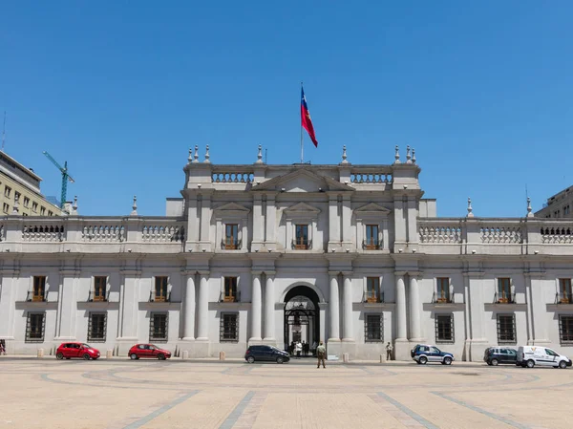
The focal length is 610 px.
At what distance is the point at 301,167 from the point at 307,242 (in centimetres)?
652

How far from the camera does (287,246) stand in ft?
174

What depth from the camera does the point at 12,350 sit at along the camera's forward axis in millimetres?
51500

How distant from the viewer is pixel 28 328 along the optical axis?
2048 inches

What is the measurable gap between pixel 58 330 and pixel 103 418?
38223mm

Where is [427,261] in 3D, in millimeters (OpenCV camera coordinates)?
(12166, 4042, 52844)

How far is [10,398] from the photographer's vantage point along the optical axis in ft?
66.3

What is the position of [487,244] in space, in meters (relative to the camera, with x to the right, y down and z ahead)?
(17.44, 2.57, 53.09)

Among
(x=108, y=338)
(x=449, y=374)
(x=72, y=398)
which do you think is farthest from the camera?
(x=108, y=338)

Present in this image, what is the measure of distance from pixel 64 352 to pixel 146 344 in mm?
6170

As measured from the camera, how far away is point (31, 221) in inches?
2141

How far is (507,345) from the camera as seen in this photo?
5128cm

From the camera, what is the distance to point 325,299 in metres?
52.0

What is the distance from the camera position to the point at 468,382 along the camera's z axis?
94.8 feet

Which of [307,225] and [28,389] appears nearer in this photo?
[28,389]

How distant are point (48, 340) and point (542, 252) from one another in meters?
42.8

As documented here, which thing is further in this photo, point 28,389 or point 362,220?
point 362,220

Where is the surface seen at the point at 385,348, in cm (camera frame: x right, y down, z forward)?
(822, 1112, 5088)

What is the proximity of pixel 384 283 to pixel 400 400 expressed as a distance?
31.7 meters

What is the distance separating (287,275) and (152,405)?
3353 cm

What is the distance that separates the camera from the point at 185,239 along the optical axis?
174 feet

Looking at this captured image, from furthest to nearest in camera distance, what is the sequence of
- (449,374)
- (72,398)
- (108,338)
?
(108,338), (449,374), (72,398)

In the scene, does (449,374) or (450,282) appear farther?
(450,282)
